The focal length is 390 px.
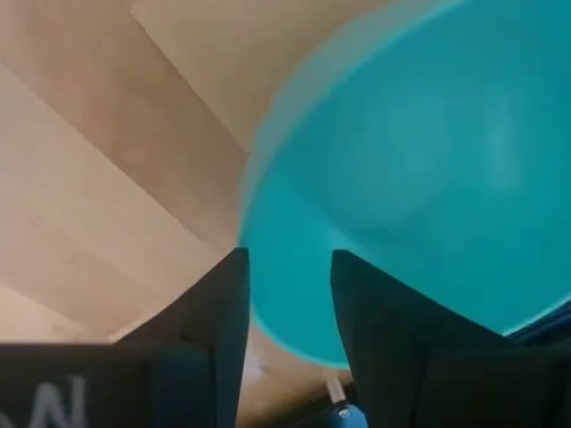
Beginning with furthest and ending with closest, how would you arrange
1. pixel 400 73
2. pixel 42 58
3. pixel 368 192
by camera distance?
pixel 368 192
pixel 400 73
pixel 42 58

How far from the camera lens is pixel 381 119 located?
0.560ft

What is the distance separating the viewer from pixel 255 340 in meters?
0.265

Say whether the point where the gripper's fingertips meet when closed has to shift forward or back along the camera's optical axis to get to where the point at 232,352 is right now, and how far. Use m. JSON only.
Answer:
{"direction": "back", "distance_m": 0.026}

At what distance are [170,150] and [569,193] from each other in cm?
17.5

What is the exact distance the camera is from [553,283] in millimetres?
183

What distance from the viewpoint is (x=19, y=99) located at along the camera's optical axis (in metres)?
0.136

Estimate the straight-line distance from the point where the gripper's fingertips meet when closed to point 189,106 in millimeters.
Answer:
88

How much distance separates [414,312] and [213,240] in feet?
0.472

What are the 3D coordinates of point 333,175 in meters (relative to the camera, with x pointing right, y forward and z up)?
(0.022, 0.181, 0.018)

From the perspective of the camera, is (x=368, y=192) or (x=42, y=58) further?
(x=368, y=192)

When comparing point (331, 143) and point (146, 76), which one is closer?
point (146, 76)

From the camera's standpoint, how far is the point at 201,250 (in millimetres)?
204

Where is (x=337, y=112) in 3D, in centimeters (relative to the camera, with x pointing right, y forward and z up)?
(2.1, 16.2, 4.2)

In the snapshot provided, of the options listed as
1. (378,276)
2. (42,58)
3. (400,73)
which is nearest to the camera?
(378,276)

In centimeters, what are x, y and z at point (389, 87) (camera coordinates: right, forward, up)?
(4.3, 16.2, 5.2)

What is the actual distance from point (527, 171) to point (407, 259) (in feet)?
0.219

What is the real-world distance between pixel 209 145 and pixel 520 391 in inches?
5.81

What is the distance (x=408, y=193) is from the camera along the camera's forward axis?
0.197 meters

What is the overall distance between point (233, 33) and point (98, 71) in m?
0.053

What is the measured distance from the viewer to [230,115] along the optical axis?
0.533ft

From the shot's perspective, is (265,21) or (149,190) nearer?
(265,21)

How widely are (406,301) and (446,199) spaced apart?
0.137m

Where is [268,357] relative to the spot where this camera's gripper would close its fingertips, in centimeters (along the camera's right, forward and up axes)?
(-1.4, 16.9, -8.6)

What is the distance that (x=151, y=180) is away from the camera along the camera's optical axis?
17.1 cm

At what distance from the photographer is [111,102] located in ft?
0.479

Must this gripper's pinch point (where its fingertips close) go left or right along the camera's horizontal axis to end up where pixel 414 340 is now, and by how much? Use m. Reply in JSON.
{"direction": "right", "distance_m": 0.020}
